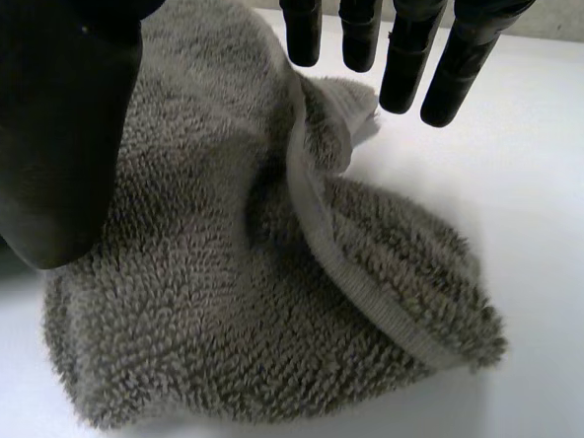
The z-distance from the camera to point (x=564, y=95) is 380 mm.
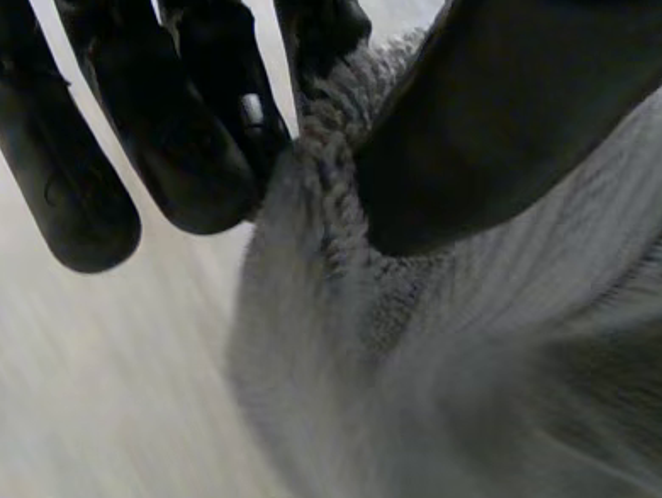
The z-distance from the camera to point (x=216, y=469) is 553 mm.
